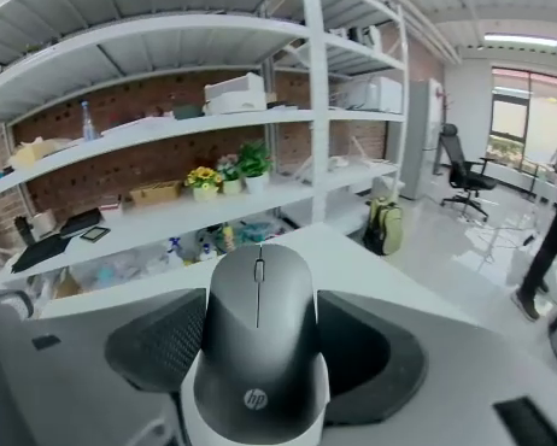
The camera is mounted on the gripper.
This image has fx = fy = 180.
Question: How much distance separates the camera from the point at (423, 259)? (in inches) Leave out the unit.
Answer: 51.3

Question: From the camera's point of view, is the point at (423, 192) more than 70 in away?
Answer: yes

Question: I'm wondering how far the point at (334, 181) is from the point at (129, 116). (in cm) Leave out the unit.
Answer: 141.6

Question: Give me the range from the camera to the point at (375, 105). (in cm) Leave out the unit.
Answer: 107.4

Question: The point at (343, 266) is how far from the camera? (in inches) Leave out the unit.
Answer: 12.0

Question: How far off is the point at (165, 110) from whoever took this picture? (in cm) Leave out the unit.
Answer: 94.4

